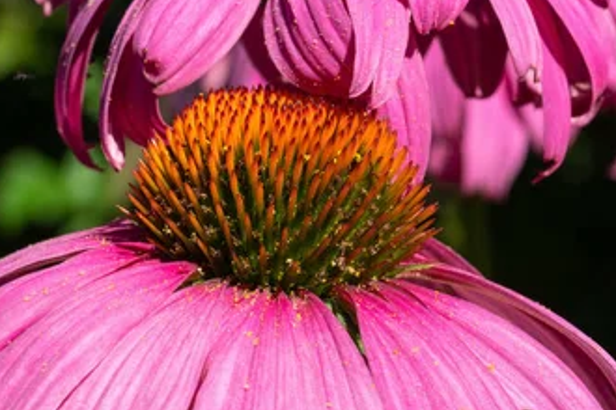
I need the actual distance from the spiky orange disc florets seen at (282, 191) to the spot at pixel (387, 302), not the on-screen one. I need it in cm. Format: JSON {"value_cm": 1.9}
I'd like the distance from the camera to the spiky orange disc florets seen at (282, 191). I need it in cm. Format: JSON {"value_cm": 28.6}
Camera distance of the spot at pixel (305, 409)? I need it in cm. Format: JSON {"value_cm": 25.7}
The spot at pixel (387, 302) is how far from the camera? I need it in cm. Format: JSON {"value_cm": 28.0}
If you stretched a string from the spot at pixel (305, 409) straight to the spot at pixel (14, 382), how long would it be? I need it in cm. Format: JSON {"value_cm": 3.2}
